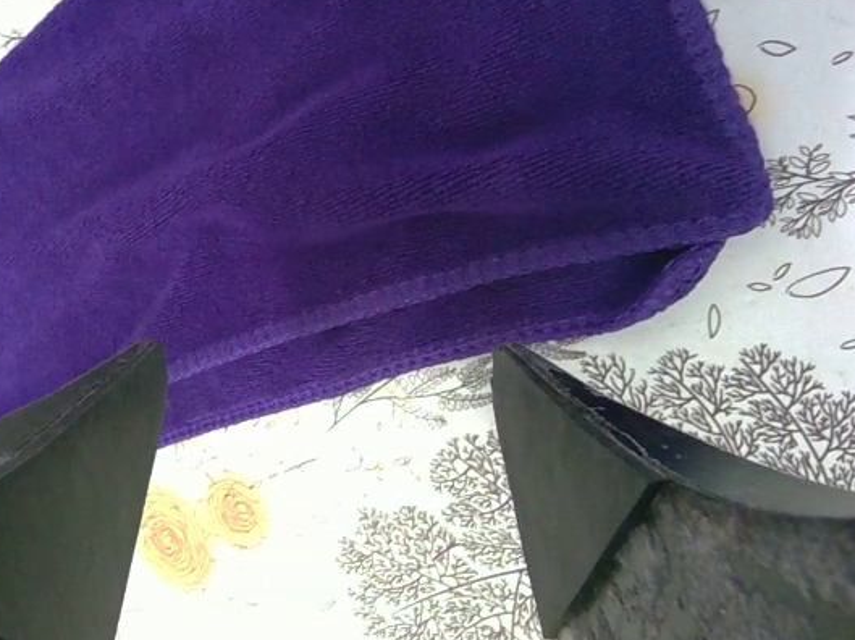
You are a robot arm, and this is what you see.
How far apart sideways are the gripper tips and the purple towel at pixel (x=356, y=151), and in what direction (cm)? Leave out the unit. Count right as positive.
0.7
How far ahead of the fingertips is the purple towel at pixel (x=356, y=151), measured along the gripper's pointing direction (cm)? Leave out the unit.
5.8
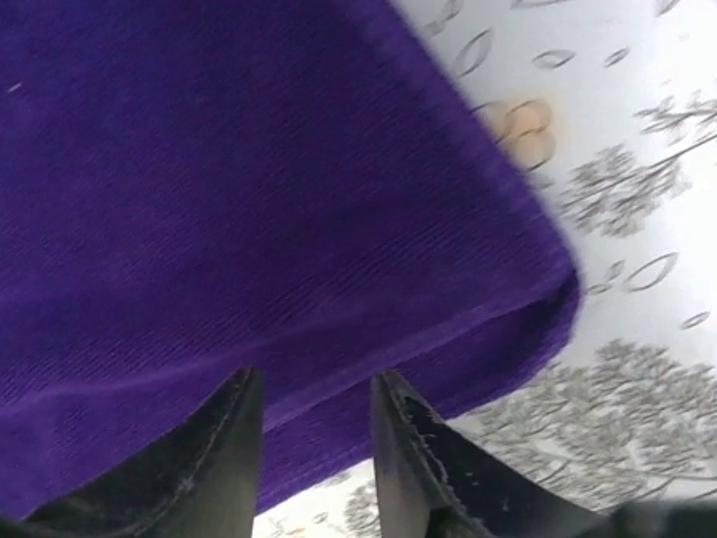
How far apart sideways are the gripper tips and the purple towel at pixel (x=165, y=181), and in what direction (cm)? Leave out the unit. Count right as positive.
-3.4
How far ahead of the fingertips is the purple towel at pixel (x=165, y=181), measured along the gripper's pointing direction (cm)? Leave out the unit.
3.9
